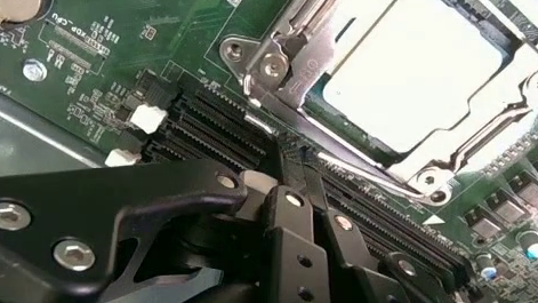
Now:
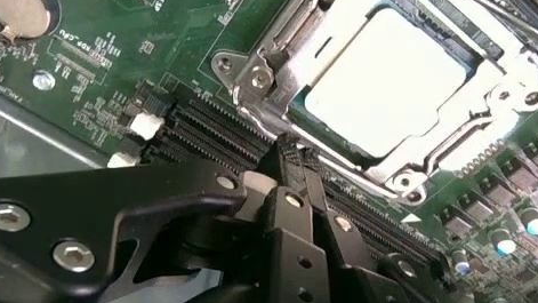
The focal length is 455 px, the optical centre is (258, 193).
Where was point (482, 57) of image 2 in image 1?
[521, 41]
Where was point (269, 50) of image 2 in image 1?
[284, 34]
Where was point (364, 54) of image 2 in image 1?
[390, 37]
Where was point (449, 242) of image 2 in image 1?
[474, 246]
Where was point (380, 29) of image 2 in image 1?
[409, 8]
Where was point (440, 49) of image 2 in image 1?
[474, 32]
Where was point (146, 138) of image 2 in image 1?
[148, 133]
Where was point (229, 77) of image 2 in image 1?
[238, 65]
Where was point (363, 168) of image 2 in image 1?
[384, 165]
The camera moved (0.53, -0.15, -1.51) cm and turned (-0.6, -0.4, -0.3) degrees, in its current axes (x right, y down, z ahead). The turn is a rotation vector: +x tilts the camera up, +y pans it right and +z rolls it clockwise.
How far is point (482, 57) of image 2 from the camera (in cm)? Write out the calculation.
Match in image 1: (521, 41)
Lens distortion: small
Corrected for the turn = (521, 41) rotated by (0.6, 0.4, 0.3) degrees = (527, 36)
Disparity in x = 527 - 482 = 45 px
Pixels from centre = 527 - 258 = 269 px
Depth = (focal length * move right - pixels from centre * move ahead) / disparity = (455 * 0.53 - 269 * (-1.51)) / 45 = (241.15 - (-406.19)) / 45 = 647.34 / 45 = 14.4 cm
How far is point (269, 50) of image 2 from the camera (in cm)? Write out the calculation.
Match in image 1: (284, 34)
Lens distortion: small
Corrected for the turn = (284, 34) rotated by (0.6, 0.4, 0.3) degrees = (288, 29)
Disparity in y = 29 - 50 = -21 px
Pixels from centre = 29 - 193 = -164 px
Depth = (focal length * move down - pixels from centre * move ahead) / disparity = (455 * (-0.15) - (-164) * (-1.51)) / (-21) = (-68.25 - 247.64) / (-21) = -315.89 / (-21) = 15.0 cm
